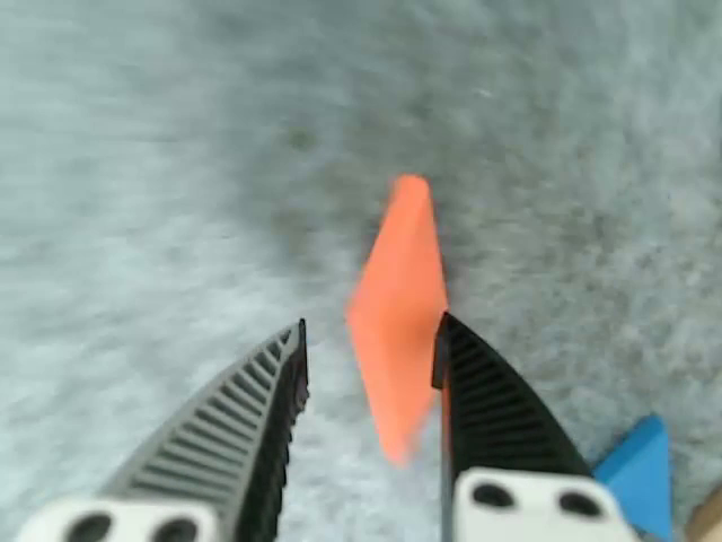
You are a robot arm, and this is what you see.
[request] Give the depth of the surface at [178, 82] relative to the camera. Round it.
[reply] 5 inches
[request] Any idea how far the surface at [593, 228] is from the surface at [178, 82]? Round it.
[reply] 4 inches
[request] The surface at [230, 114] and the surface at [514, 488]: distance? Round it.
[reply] 4 inches
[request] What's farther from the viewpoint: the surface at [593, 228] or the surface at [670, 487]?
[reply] the surface at [670, 487]
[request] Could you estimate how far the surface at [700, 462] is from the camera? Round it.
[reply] 7 inches
